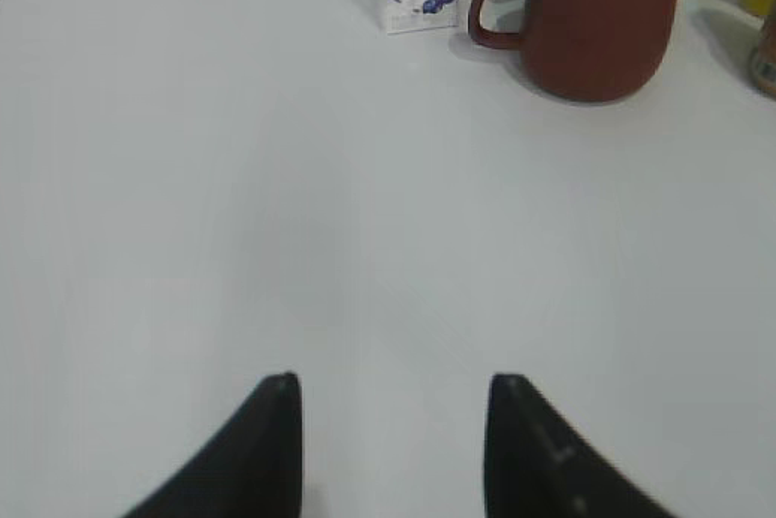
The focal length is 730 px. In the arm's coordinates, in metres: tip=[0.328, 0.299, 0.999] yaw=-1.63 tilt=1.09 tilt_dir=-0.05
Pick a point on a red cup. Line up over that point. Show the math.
Red cup: at (600, 8)
Spot straight below the gripper: below the image
Error right in the image ≈ 0.117 m
Error up in the image ≈ 0.310 m
Image right, in the arm's axes = (cos(yaw), sin(yaw)) = (cos(-1.63), sin(-1.63)) = (-0.059, -0.998)
Image up, in the arm's axes = (-sin(yaw), cos(yaw)) = (0.998, -0.059)
Move = error right × image right + error up × image up = 0.117 × (-0.059, -0.998) + 0.310 × (0.998, -0.059) = (0.302, -0.135) m
Target = tip + move = (0.328, 0.299) + (0.302, -0.135) = (0.630, 0.164) m
Distance to move = √(0.302² + (-0.135)²) = 0.331 m
Already lined up (within 0.02 m)? 0.331 ≥ 0.02, so no
